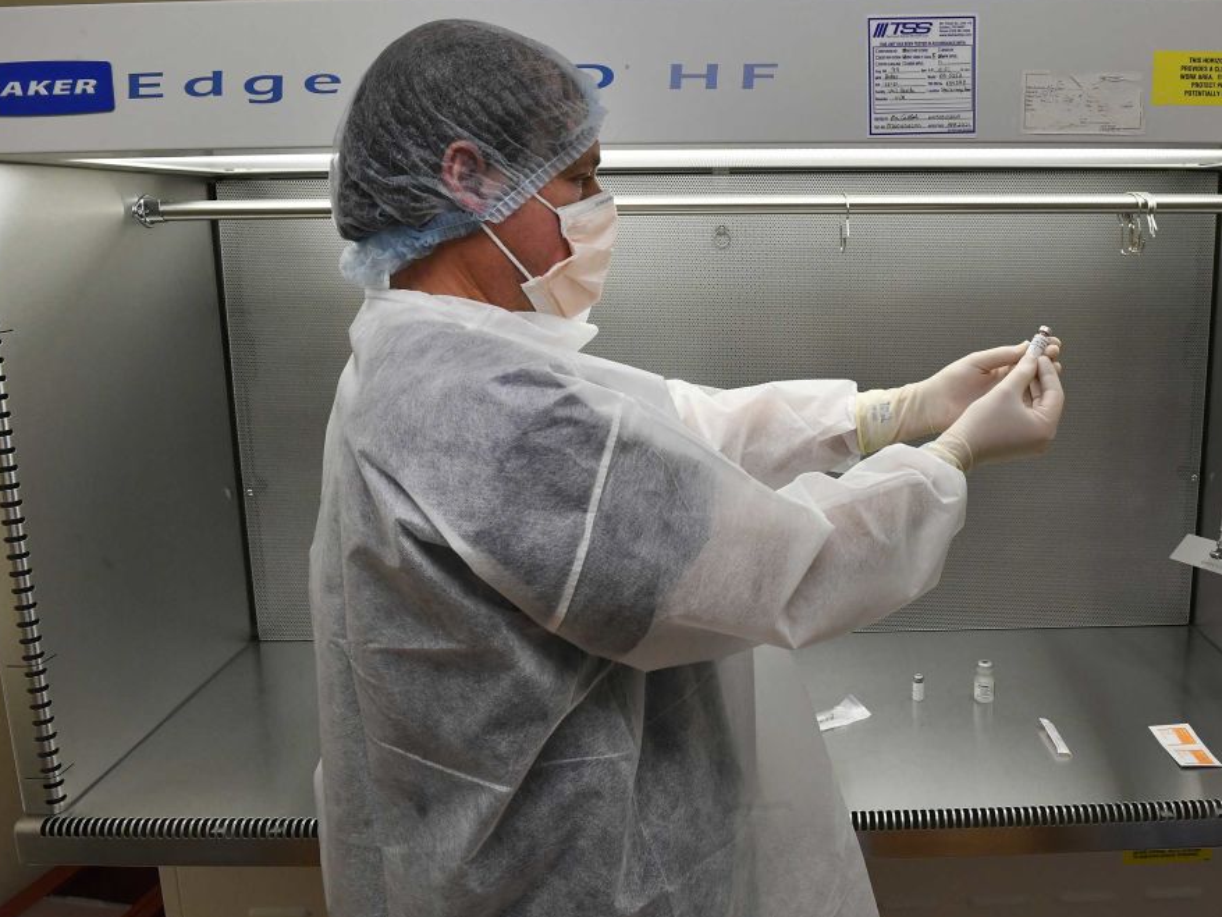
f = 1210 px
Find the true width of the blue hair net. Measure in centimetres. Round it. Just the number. 26
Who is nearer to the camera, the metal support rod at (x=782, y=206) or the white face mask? white face mask
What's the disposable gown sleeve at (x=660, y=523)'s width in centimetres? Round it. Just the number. 21
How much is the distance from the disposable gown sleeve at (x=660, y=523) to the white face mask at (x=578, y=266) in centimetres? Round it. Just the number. 29
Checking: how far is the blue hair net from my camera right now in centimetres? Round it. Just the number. 109
